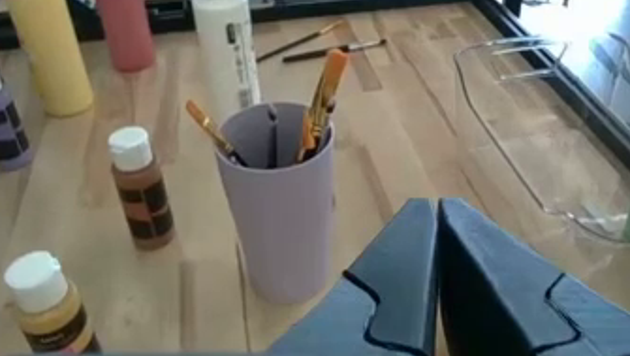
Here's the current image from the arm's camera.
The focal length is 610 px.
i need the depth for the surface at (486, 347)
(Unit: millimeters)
Roughly 75 mm.
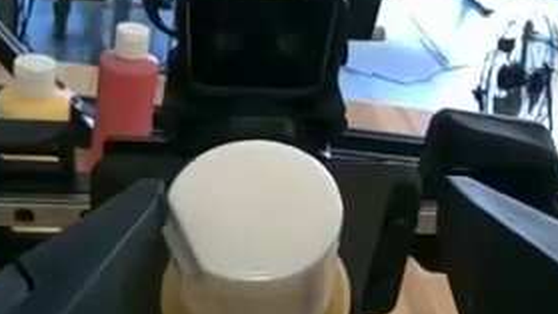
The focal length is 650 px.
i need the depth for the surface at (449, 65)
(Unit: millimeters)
Roughly 3225 mm.
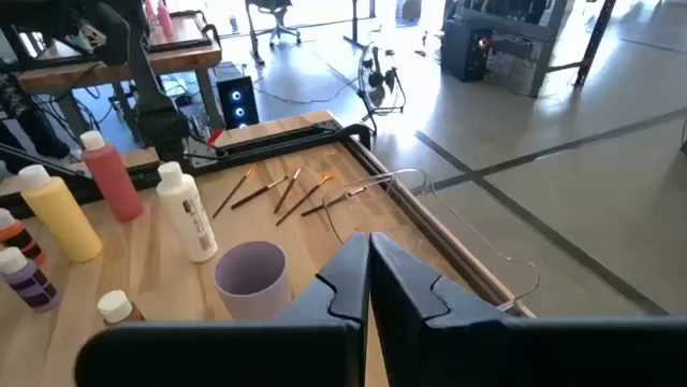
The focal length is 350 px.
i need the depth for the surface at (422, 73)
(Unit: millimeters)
Roughly 3619 mm.
